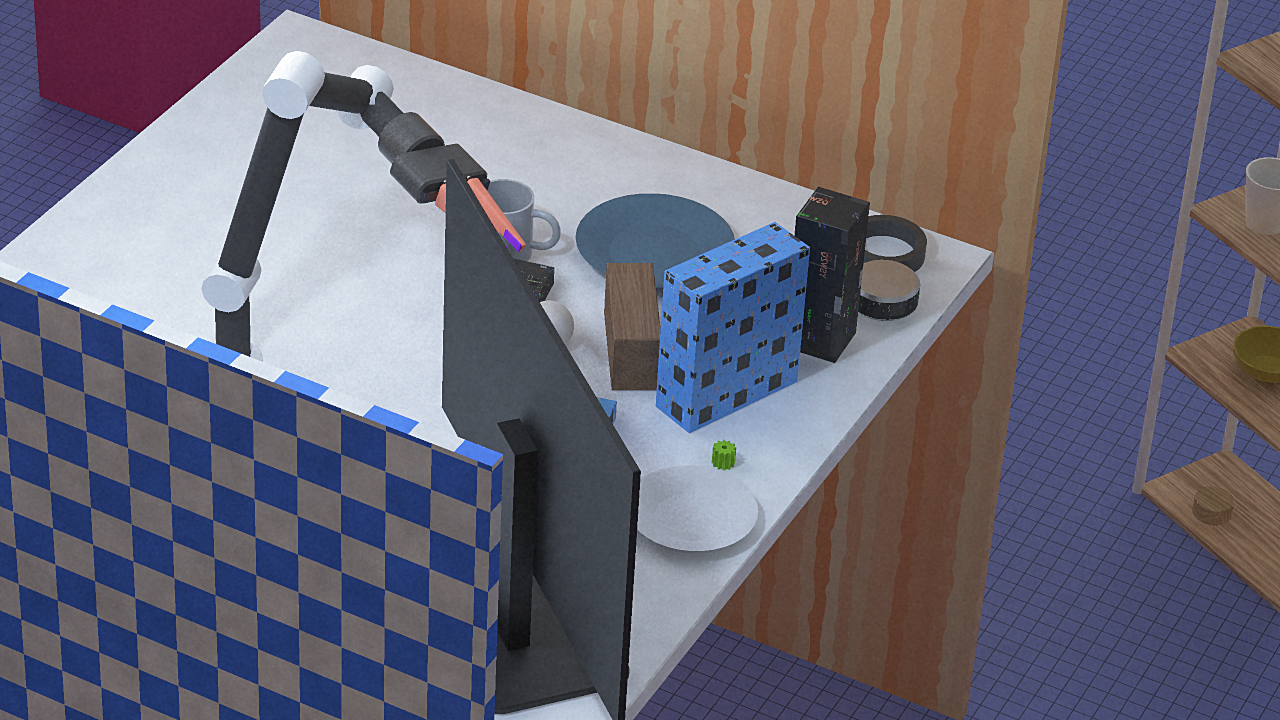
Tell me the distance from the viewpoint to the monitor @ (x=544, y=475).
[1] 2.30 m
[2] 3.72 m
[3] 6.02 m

2

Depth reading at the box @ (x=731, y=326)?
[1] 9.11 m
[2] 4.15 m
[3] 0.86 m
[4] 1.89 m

2

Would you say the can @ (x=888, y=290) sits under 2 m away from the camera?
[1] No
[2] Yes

1

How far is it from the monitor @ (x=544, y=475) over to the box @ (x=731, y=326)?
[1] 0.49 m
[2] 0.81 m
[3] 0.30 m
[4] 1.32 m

1

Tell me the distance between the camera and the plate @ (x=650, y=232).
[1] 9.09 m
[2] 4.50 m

2

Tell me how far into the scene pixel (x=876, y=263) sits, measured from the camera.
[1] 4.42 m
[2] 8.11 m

1

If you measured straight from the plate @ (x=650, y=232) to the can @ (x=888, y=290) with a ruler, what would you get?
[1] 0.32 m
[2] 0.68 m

1

